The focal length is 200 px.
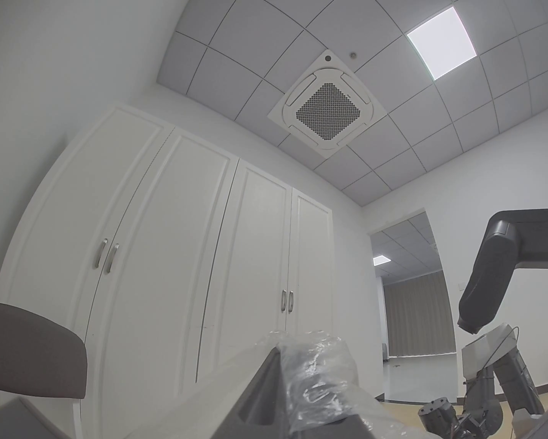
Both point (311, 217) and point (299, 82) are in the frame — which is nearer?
point (311, 217)

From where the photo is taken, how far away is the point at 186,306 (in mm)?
664

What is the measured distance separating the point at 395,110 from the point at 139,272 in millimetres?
2455

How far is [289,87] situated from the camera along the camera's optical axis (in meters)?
1.785

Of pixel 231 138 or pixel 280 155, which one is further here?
pixel 280 155

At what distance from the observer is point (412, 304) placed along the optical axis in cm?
528.3

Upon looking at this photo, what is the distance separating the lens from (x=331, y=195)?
2.753 metres

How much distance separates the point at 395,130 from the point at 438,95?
62.1 cm

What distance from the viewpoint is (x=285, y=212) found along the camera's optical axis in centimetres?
118.7

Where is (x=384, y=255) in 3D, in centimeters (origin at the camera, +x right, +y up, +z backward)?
(290.6, -90.4, -471.7)

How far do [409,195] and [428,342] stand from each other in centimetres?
520.2

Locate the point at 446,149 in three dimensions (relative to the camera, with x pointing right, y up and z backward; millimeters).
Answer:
(2150, 965, -1937)

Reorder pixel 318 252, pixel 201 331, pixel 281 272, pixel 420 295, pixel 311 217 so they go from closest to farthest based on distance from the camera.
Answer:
pixel 201 331, pixel 281 272, pixel 318 252, pixel 311 217, pixel 420 295

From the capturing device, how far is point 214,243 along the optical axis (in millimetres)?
842

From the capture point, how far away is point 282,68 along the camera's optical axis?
5.340 feet

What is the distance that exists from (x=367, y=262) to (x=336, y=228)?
2.462 ft

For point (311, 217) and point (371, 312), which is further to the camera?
point (371, 312)

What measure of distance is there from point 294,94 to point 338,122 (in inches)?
21.66

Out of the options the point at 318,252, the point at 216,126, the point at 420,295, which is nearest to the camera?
the point at 318,252

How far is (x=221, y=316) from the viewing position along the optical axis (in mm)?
719

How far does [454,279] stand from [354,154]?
1907mm

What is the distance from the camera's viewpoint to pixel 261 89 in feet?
6.027

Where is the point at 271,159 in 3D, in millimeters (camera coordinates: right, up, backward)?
(-38, 683, -2262)
